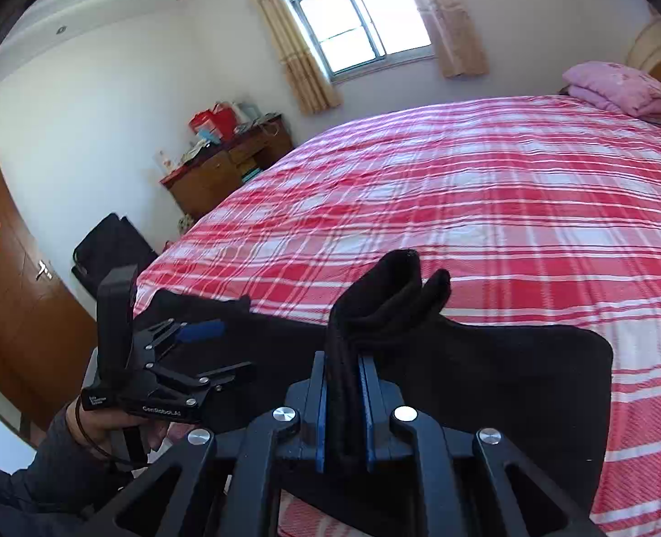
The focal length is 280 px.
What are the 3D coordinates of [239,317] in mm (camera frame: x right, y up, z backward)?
(-116, -61, -339)

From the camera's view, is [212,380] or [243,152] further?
[243,152]

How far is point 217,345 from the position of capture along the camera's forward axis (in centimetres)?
31.9

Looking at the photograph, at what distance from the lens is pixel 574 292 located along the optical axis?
0.177 meters

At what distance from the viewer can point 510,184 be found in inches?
14.13

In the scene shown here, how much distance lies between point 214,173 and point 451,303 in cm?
208.6

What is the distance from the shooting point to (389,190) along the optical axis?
491mm

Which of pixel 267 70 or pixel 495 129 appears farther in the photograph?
pixel 267 70

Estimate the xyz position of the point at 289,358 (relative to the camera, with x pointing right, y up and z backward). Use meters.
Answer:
(-0.041, -0.087, -0.263)

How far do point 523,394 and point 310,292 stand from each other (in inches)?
10.41

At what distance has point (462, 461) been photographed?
0.057 meters

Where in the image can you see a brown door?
(14, 309)

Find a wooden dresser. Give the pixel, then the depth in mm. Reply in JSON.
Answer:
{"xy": [228, 168], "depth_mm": 2013}

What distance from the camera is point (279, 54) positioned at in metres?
1.955

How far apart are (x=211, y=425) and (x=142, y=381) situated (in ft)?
0.322

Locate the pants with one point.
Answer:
(392, 291)

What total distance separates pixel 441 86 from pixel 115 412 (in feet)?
7.980

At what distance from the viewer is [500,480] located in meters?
0.041

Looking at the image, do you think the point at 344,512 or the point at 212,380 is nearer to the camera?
the point at 344,512

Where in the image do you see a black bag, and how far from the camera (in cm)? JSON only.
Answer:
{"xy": [110, 250], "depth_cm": 164.5}

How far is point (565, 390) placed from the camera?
12.5cm
